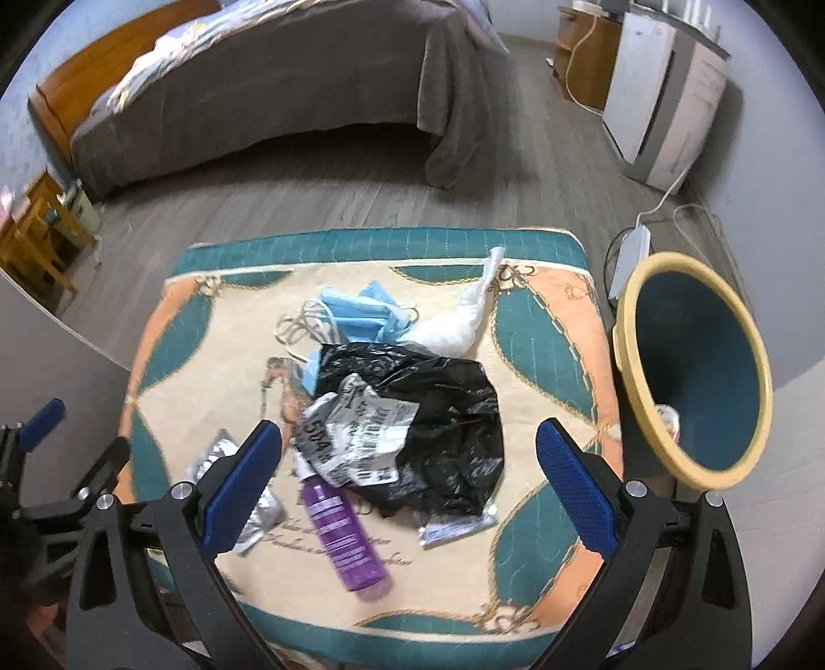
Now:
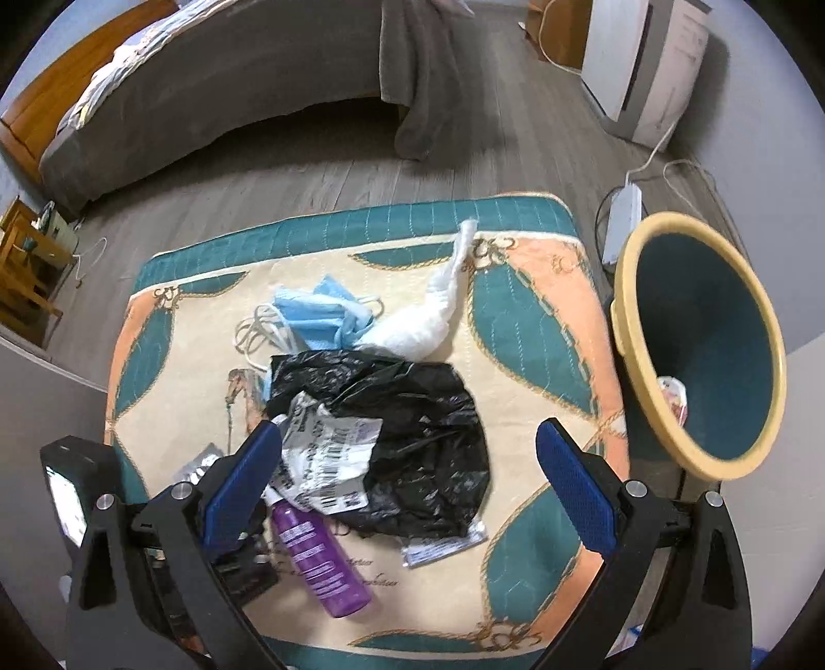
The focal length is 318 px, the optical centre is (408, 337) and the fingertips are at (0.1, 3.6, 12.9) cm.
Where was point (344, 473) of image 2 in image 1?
[382, 447]
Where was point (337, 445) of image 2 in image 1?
[376, 425]
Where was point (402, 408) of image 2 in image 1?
[436, 396]
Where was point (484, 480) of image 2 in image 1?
[499, 467]
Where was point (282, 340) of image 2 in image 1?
[325, 334]
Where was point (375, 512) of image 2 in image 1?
[404, 486]
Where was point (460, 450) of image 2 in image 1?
[481, 439]
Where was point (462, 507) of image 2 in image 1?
[478, 489]
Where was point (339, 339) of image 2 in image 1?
[382, 336]
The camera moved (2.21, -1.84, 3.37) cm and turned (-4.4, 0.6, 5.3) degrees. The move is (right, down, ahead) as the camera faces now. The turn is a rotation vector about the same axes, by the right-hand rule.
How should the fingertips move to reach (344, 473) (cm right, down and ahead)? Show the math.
Match in image 1: (382, 447)
Lens distortion: too large to triangulate
Depth ≈ 15.7 cm
Right of the camera ≈ -3.4 cm
Down from the camera ≈ 7.3 cm
From the fingertips = (right, down, depth) − fingertips = (-3.4, 7.3, 15.7) − (0.1, 3.6, 12.9) = (-3.5, 3.7, 2.8) cm
If I closed now, would that point be between the fingertips? no
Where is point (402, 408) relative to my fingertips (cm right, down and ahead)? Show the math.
Match in image 1: (436, 396)
Lens distortion: small
Without the rotation = (436, 396) rotated by (4.4, -0.6, -5.3) degrees = (437, 368)
Disparity in y = 368 − 408 = -40 px
Pixels from centre = 368 − 337 = 31 px
Depth = (focal length × move down − pixels from centre × move ahead) / disparity = (318 × (-1.84) − 31 × 3.37) / (-40) = (-585.12 − 104.47) / (-40) = -689.59 / (-40) = 17.2 cm
Right of the camera = (x − centre x) × depth / focal length = (402 − 408) × 17.2 / 318 = -0.3 cm
Down from the camera = (y − centre y) × depth / focal length = (408 − 337) × 17.2 / 318 = 3.8 cm
From the fingertips = (right, down, depth) − fingertips = (-0.3, 3.8, 17.2) − (0.1, 3.6, 12.9) = (-0.4, 0.2, 4.3) cm
If I closed now, would that point be between the fingertips? no
